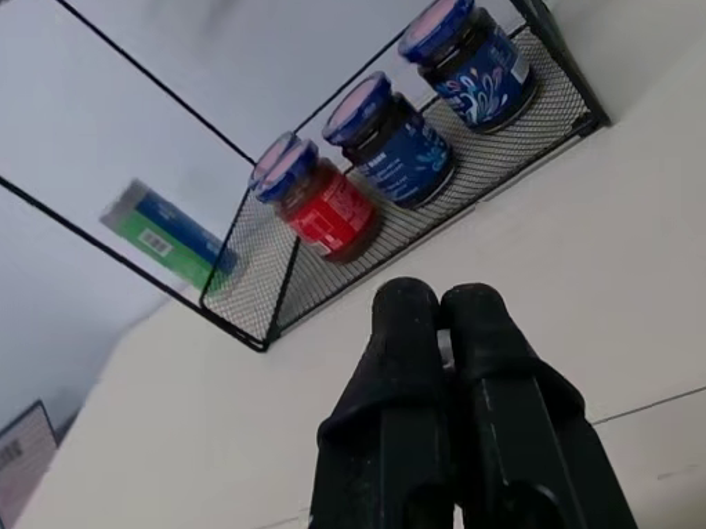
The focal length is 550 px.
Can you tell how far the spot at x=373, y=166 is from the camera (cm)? 36.4 cm
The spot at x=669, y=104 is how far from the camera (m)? 0.257 m
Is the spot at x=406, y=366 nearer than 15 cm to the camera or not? Yes
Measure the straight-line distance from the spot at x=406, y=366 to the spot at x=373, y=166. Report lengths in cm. 30.6 cm
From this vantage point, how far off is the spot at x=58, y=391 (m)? 0.946 m
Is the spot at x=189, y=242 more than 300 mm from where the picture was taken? Yes
